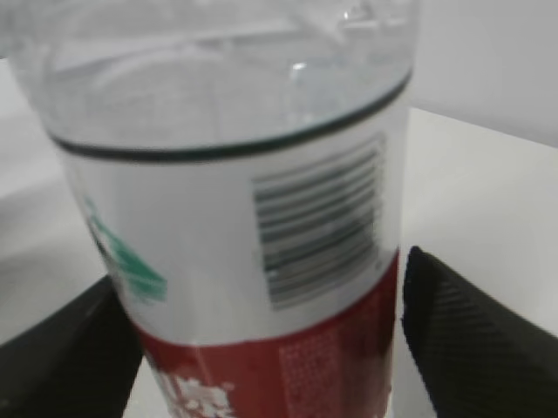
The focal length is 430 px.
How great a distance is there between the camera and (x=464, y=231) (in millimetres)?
215

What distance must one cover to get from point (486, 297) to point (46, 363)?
8.6 cm

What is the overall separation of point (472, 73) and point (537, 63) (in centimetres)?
4.3

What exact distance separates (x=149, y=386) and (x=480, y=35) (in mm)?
289

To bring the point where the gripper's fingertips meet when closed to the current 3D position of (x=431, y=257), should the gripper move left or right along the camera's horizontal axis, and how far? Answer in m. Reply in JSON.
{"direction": "right", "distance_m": 0.041}

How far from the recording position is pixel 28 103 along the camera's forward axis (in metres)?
0.453

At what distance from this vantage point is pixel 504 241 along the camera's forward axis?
0.676ft

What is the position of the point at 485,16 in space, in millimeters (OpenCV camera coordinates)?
(135, -117, 285)

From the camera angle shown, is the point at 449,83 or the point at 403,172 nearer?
the point at 403,172

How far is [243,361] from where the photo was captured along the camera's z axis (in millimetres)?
75

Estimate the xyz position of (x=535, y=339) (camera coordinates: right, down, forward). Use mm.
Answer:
(46, 26, 78)

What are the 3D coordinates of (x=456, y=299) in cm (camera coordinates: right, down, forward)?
(3.7, 2.3, 9.2)

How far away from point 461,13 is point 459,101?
62 mm

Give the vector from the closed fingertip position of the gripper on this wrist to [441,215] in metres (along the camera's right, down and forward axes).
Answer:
(0.086, -0.014, 0.107)

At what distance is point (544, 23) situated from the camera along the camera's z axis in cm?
26.1

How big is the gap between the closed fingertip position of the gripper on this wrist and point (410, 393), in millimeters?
69

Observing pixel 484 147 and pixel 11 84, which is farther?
pixel 11 84

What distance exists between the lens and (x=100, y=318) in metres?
0.089

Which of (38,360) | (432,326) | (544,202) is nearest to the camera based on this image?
(38,360)

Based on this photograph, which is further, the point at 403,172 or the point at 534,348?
the point at 403,172

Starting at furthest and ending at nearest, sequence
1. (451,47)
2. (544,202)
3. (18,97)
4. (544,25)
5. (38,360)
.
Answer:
(18,97), (451,47), (544,25), (544,202), (38,360)

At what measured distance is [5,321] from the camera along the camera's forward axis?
0.649 feet

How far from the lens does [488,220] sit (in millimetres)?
220

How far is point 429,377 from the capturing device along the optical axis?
0.345ft

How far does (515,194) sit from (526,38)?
10.8 cm

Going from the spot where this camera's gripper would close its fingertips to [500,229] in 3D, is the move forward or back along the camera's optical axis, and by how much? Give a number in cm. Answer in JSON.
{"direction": "forward", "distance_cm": 9.2}

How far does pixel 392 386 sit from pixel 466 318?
77 millimetres
